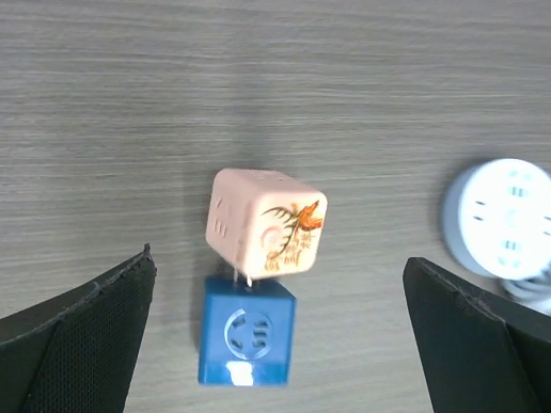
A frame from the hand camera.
If you set aside whichever of the round white socket at (503, 216) and the pale pink cube socket at (266, 216) is farther from the camera, is the round white socket at (503, 216) what remains?

no

Hand placement for shoving the round white socket at (503, 216) toward the gripper: right or left side of it, from the camera's view?

right

Poking the round white socket at (503, 216) so it drifts toward the pale pink cube socket at (266, 216): left or right side, as the camera sees it?

right

If the round white socket at (503, 216) were put where the pale pink cube socket at (266, 216) is and the pale pink cube socket at (266, 216) where the round white socket at (503, 216) is, would the pale pink cube socket at (266, 216) be moving toward the camera?

no

